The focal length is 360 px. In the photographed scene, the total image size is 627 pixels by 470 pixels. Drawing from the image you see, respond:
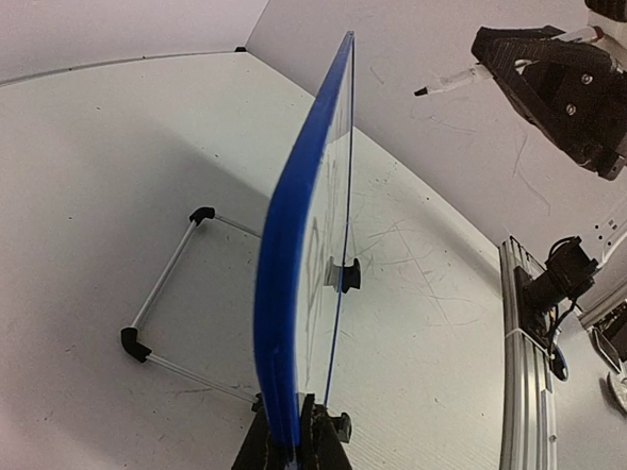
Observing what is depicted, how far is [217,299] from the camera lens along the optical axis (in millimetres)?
282

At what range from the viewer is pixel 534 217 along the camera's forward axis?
2.261ft

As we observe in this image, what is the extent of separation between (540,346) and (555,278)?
0.392ft

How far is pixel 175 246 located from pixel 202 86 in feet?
1.115

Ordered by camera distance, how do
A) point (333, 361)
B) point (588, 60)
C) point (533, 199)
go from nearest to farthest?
point (588, 60), point (333, 361), point (533, 199)

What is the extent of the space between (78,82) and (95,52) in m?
0.101

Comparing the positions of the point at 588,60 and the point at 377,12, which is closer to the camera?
the point at 588,60

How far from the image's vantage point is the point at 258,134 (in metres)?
0.501

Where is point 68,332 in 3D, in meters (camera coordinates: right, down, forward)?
(-0.160, 0.065, 0.195)

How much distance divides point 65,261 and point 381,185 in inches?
19.30

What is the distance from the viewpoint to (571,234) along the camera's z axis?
26.22 inches

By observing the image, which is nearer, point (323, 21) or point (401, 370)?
point (401, 370)

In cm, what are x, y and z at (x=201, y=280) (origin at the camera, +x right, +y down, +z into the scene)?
(-9.1, 3.7, 28.6)

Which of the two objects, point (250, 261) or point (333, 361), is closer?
point (333, 361)

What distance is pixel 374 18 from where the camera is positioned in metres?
0.653

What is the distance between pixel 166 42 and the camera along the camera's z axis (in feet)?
1.794

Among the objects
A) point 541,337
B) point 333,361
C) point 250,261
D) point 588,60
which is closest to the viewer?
point 588,60

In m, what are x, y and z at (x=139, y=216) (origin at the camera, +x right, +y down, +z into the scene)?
(-0.152, -0.016, 0.294)

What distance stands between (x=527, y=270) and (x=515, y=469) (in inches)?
18.96

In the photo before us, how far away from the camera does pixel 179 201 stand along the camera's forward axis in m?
0.331

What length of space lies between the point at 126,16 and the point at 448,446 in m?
0.687

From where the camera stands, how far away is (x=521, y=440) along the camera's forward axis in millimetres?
331

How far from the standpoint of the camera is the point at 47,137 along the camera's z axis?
287 millimetres
